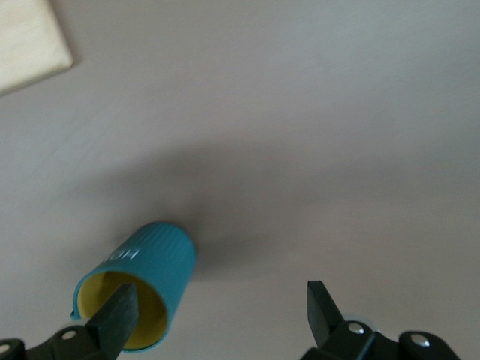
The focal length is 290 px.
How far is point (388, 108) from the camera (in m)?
0.255
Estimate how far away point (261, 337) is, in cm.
32.7
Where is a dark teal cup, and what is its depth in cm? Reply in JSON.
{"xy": [155, 260], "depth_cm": 23.3}
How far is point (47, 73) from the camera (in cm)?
26.5
